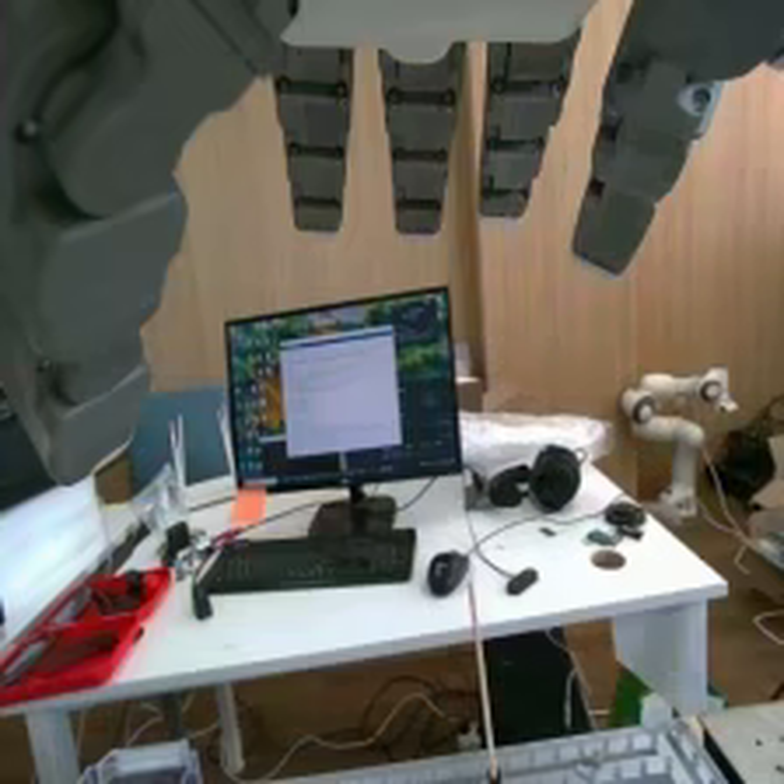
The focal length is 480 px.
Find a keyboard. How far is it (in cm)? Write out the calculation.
Pixel: (369, 558)
Opposite edges: (210, 569), (409, 555)
Size in pixels = √((409 - 210)² + (569 - 555)²) = 199 px
Real size ≈ 42.2 cm
Distance = focal length · real size / size in pixels = 480 · 42.2 / 199 = 101.8 cm
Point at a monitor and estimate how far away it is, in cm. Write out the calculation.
Pixel: (351, 397)
Opposite edges: (231, 422), (457, 401)
Size in pixels = √((457 - 231)² + (422 - 401)²) = 227 px
Real size ≈ 53.6 cm
Distance = focal length · real size / size in pixels = 480 · 53.6 / 227 = 113.3 cm
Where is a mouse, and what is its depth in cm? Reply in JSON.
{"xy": [446, 568], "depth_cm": 86.0}
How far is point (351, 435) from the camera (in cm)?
110.6
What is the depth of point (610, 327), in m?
2.662
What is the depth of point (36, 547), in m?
1.121
